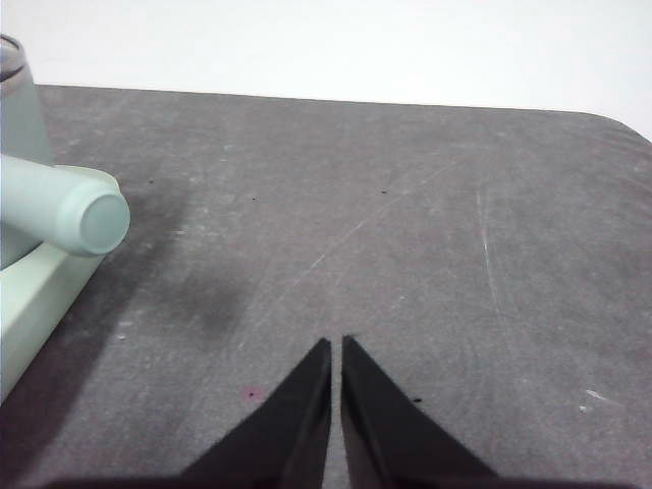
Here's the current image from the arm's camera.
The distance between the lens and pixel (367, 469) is 0.086 meters.
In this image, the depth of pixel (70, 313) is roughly 0.289 meters.
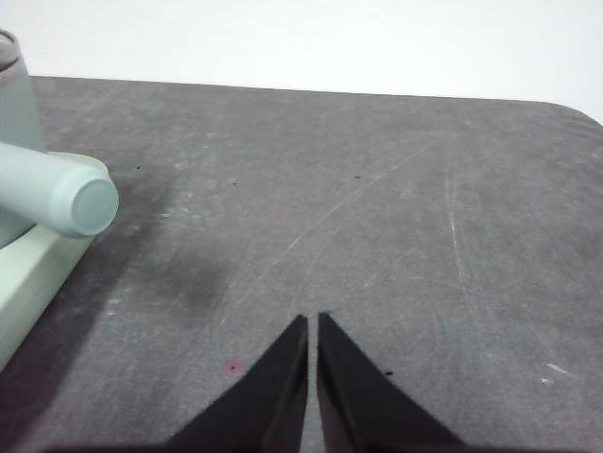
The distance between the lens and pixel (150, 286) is 0.300 meters.
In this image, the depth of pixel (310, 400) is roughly 0.233 meters.
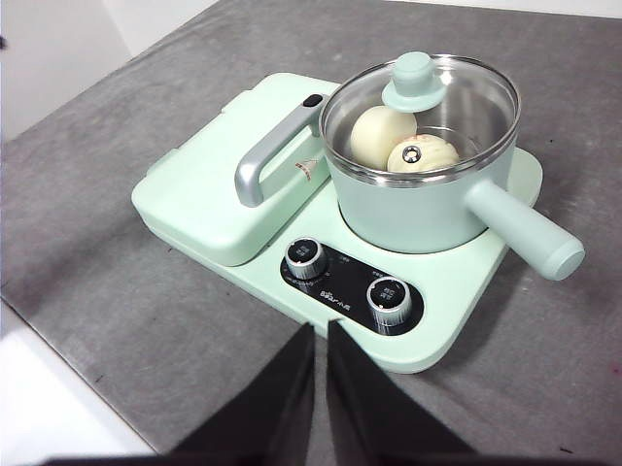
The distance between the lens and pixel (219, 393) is 0.389 meters.
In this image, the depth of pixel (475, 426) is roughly 0.328 meters.
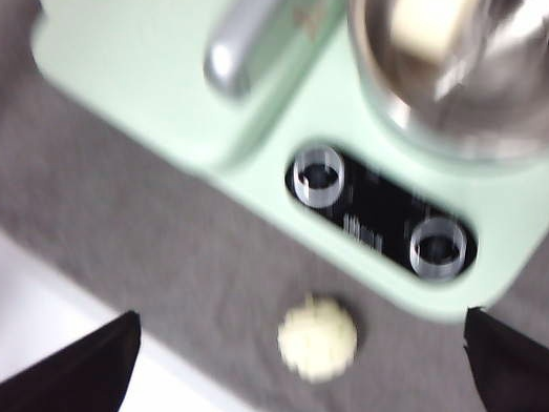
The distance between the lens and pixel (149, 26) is 0.301 meters.
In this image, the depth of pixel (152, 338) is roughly 0.393 meters.
